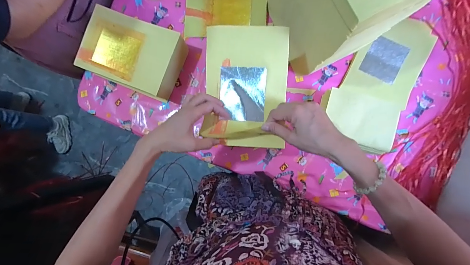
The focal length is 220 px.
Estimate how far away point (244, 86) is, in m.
0.405
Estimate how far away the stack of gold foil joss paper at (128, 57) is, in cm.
59.1
